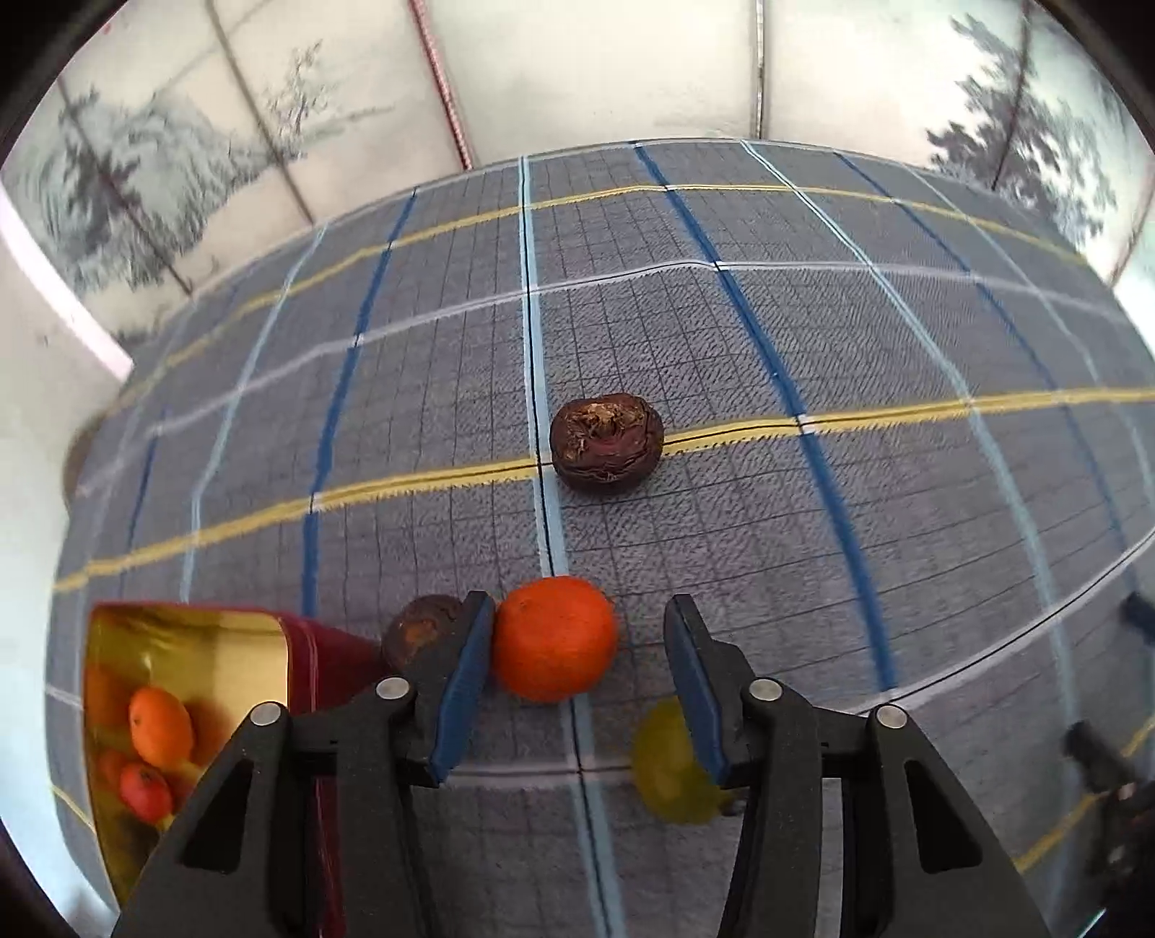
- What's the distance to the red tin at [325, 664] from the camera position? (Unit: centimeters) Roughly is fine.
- 10 centimeters
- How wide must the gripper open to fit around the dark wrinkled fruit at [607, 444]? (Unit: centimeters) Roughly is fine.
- 4 centimeters
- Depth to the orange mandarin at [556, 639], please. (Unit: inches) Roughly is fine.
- 4 inches
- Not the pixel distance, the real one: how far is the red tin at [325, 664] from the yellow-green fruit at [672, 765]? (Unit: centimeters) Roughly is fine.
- 10 centimeters
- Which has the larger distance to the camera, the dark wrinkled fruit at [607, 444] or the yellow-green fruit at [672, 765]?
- the dark wrinkled fruit
